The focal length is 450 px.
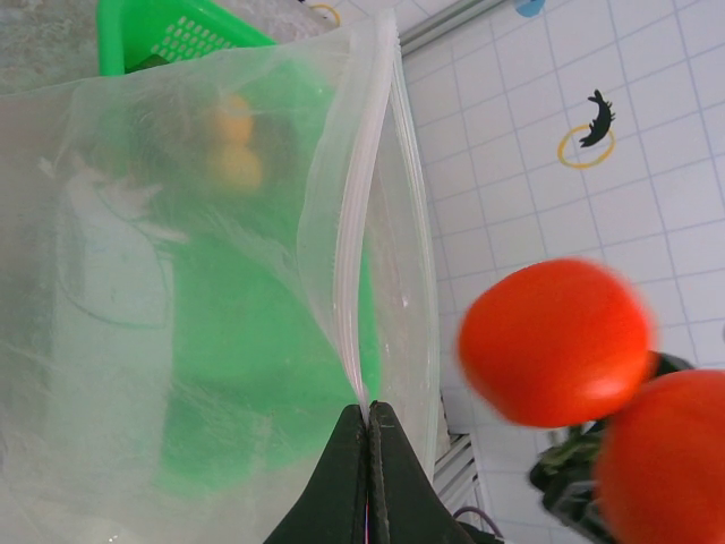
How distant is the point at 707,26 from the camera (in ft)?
1.955

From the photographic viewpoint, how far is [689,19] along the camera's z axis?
23.83 inches

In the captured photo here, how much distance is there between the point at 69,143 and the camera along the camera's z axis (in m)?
0.293

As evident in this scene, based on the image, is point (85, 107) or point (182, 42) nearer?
point (85, 107)

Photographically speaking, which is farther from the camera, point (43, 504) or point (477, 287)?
point (477, 287)

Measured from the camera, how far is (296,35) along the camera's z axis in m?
0.626

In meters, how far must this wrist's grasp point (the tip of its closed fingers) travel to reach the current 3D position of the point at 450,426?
0.792

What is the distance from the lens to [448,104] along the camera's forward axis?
806mm

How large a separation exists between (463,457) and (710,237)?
0.508 meters

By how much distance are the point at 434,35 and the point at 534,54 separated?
181mm

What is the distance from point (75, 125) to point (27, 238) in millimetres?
81

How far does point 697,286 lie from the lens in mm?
613

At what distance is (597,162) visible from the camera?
0.675 metres

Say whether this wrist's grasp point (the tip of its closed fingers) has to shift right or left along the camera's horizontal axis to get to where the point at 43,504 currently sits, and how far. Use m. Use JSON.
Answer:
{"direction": "left", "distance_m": 0.194}

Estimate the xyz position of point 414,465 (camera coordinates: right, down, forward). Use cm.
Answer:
(0.8, 2.9, 6.7)

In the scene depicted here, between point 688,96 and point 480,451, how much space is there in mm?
644

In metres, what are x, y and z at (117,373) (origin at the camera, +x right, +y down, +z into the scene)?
(-0.154, 0.063, 0.279)

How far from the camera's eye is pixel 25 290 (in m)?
0.281

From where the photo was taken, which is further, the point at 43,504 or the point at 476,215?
the point at 476,215

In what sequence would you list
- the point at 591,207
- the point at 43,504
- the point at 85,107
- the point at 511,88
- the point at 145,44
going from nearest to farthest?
the point at 43,504
the point at 85,107
the point at 145,44
the point at 591,207
the point at 511,88

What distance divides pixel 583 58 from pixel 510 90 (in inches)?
4.54

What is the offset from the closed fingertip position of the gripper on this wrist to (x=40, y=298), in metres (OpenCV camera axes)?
(-0.206, -0.017, 0.185)

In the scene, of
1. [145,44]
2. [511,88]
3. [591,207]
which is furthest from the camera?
[511,88]

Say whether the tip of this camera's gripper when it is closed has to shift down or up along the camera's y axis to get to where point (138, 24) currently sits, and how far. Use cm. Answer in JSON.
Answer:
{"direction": "up", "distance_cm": 22.6}

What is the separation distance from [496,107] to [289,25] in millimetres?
367

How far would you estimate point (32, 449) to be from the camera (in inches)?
10.51

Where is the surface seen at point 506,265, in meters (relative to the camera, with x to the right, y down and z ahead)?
(0.249, -0.014, 0.759)
